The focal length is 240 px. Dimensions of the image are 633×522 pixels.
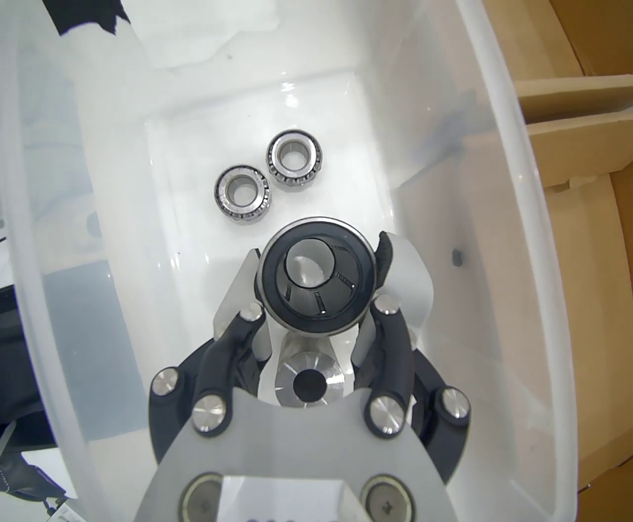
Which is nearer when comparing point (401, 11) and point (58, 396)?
point (401, 11)

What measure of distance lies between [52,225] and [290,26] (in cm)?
21.9

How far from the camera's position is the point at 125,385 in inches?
6.67

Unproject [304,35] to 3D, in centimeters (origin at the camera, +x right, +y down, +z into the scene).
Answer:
(-0.3, -13.4, 14.1)

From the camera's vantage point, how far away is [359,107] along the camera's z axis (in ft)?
0.580

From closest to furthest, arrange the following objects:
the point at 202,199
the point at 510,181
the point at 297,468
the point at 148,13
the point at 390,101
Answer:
the point at 297,468, the point at 510,181, the point at 148,13, the point at 390,101, the point at 202,199

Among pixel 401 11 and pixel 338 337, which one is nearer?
pixel 401 11

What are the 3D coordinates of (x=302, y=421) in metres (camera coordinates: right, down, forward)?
(-0.002, 0.042, 0.056)

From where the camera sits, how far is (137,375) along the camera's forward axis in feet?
0.557

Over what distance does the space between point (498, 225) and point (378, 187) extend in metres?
0.095

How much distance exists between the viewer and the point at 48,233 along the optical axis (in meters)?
0.168

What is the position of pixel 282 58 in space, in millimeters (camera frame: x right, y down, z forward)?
(-19, -130, 155)

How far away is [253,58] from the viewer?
0.488 feet

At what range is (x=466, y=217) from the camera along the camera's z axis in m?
0.112

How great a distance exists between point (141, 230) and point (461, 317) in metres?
0.222

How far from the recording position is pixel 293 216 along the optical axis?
0.573 ft

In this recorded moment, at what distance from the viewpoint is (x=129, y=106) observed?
0.164m

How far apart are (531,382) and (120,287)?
249mm

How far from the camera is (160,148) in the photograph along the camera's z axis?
17.2 centimetres

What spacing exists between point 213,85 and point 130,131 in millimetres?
73

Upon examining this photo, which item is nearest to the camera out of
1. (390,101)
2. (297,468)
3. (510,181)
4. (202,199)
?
(297,468)

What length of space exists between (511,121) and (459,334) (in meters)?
0.115

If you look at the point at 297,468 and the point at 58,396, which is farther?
the point at 58,396
